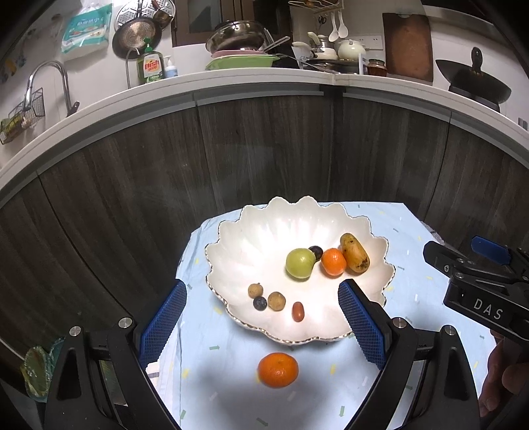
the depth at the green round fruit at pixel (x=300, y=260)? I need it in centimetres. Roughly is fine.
30 centimetres

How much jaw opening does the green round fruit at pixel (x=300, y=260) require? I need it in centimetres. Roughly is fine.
4 centimetres

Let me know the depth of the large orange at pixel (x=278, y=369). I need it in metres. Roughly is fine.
0.18 metres

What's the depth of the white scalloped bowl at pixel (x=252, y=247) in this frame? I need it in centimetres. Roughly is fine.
37 centimetres

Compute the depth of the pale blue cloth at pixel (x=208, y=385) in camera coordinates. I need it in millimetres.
192 millimetres

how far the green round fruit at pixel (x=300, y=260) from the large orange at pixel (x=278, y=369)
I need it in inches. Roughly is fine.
6 inches

